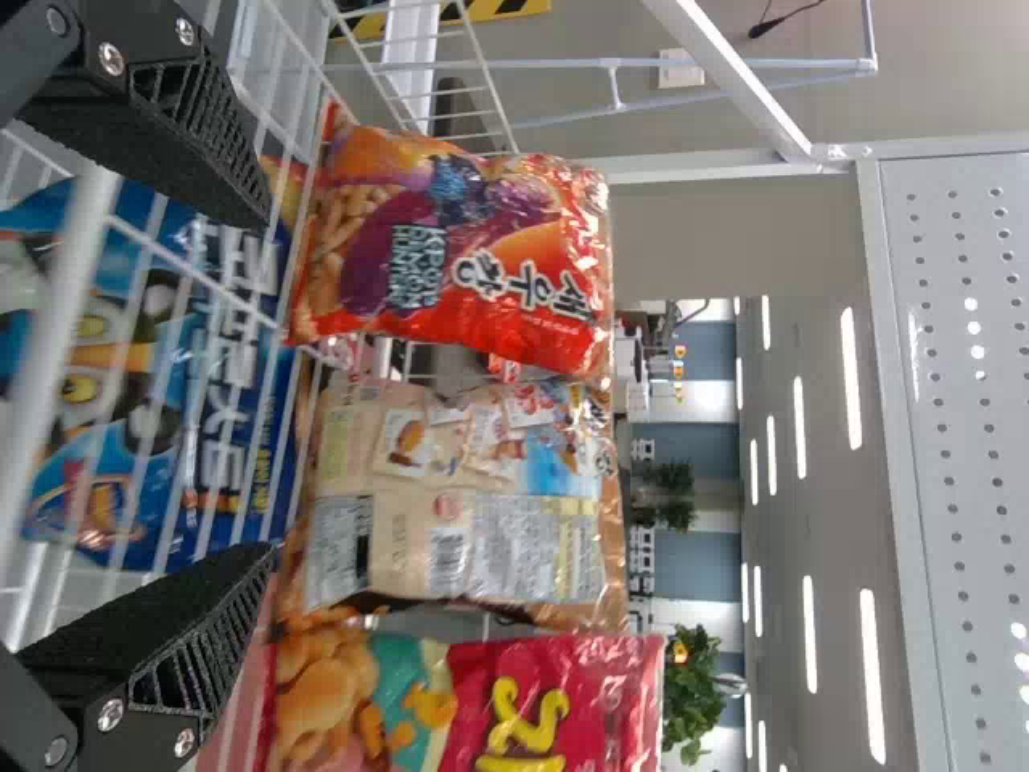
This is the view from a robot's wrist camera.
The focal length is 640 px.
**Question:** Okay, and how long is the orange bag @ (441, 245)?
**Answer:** 0.189 metres

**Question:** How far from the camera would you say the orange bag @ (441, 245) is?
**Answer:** 0.363 metres

